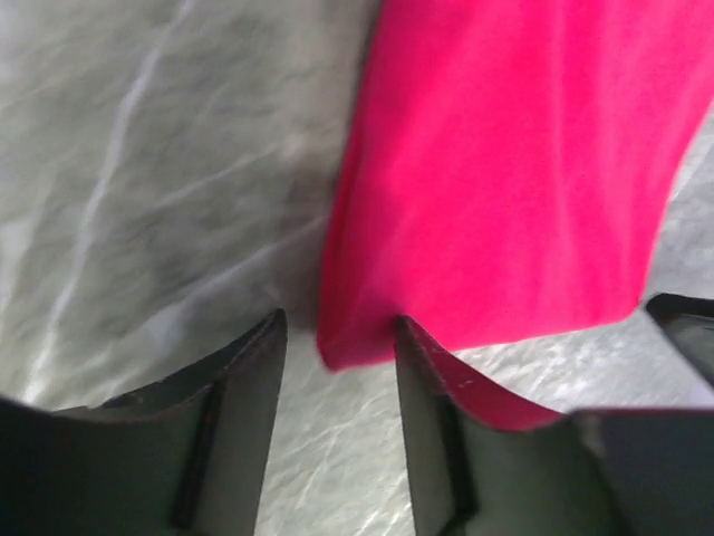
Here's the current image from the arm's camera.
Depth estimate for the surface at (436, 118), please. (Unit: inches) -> Somewhere near 5.2 in.
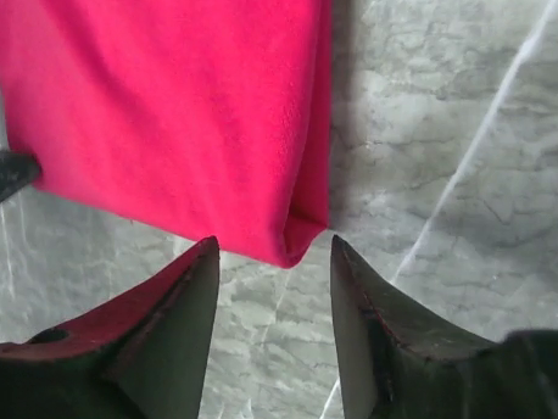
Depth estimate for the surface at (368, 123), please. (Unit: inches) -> Somewhere near 6.3 in.
